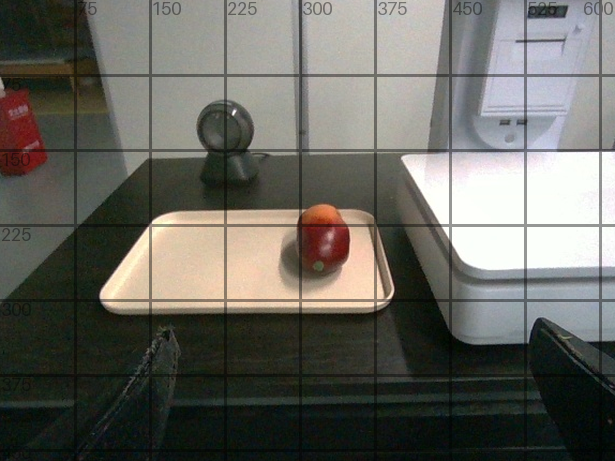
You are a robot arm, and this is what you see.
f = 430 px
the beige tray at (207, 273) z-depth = 19 inches
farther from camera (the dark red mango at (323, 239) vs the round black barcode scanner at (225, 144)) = the round black barcode scanner
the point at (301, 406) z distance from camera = 13 inches
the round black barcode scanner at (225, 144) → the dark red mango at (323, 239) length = 13 inches
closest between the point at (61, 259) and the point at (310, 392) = the point at (310, 392)
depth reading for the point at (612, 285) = 13 inches
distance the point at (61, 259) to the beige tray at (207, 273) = 8 inches
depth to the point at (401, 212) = 22 inches
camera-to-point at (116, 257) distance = 21 inches
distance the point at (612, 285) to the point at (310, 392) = 10 inches
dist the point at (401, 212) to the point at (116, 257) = 14 inches
